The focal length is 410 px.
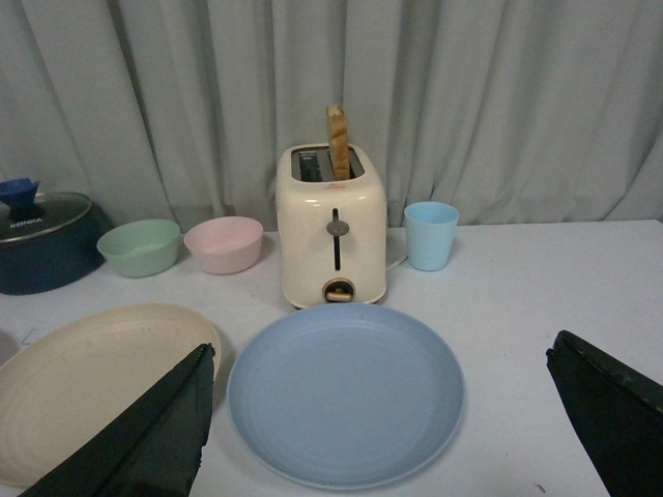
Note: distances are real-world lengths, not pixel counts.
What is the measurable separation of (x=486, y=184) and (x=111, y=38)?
587 millimetres

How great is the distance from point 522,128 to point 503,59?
0.368 ft

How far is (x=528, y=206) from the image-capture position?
0.71 metres

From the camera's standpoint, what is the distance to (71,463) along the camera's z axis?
0.06 meters

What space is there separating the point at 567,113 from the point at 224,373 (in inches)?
23.64

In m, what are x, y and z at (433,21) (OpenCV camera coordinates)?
(0.136, -0.310, 0.546)

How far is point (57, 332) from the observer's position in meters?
0.47

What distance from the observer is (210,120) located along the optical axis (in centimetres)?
59.9

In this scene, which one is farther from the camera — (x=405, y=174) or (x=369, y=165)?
(x=405, y=174)

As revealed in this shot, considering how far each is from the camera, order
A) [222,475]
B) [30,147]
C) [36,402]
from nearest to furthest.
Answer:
[222,475]
[36,402]
[30,147]

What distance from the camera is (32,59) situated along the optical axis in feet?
1.80

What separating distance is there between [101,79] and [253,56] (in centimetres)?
21.1

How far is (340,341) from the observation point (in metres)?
0.47

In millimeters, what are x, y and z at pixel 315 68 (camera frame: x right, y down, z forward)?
(-23, -256, 568)

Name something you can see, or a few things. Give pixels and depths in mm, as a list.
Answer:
- blue plate (344, 393): 407 mm
- beige plate (94, 384): 427 mm

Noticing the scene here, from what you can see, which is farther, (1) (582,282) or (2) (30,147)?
(2) (30,147)

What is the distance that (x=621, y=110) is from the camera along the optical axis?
0.61m

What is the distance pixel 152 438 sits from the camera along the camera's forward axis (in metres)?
0.07
